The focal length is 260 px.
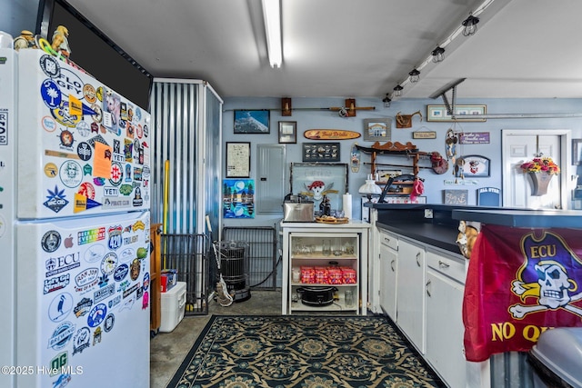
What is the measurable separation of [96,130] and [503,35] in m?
2.82

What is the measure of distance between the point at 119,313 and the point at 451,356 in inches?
67.8

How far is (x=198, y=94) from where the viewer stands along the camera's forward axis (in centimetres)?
284

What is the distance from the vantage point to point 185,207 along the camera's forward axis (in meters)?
2.85

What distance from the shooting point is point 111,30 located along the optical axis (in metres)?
2.05

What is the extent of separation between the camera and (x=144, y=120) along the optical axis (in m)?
1.43

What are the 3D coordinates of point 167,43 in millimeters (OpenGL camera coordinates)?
(-1059, 1298, -2225)

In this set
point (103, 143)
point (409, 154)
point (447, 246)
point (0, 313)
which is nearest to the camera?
point (0, 313)

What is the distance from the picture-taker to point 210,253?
3.10 meters

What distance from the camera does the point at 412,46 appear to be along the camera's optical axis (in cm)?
222

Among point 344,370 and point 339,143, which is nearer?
point 344,370

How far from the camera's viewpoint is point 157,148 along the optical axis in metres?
2.82

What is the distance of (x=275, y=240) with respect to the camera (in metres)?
3.37

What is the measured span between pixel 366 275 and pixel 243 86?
2571 millimetres

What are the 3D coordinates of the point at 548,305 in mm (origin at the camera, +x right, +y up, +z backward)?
(1027, -446, -1031)

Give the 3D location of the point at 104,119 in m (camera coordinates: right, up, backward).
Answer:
(-0.79, 0.31, -1.09)

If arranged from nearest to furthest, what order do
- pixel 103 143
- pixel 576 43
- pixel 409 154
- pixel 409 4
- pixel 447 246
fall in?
pixel 103 143 < pixel 447 246 < pixel 409 4 < pixel 576 43 < pixel 409 154

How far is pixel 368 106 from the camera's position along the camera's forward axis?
3438 mm

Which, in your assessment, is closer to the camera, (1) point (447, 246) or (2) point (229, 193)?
(1) point (447, 246)

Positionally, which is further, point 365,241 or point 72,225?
point 365,241

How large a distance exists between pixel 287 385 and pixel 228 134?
2815 millimetres

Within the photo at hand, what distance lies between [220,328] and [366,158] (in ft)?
8.54

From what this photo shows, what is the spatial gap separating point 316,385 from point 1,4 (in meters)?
2.80
